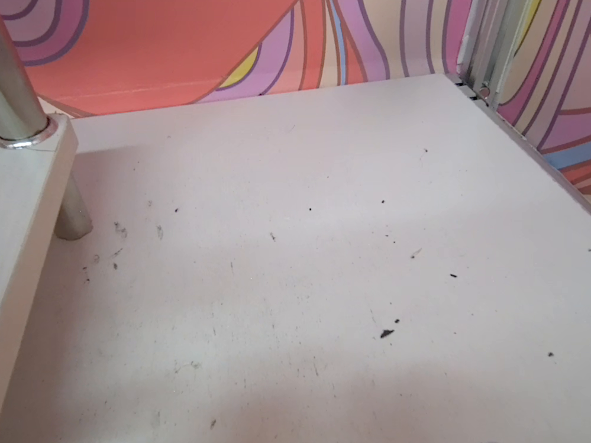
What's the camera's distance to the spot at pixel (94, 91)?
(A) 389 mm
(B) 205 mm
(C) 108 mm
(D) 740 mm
(A)
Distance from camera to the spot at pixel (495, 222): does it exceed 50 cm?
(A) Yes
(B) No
(B)
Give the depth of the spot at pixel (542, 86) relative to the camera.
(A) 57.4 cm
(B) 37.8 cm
(B)
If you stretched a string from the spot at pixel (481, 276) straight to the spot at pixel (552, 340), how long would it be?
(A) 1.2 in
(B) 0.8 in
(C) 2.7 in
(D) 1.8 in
(D)
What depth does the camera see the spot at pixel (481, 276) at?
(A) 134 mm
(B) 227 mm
(B)
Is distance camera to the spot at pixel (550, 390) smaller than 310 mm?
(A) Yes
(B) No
(A)
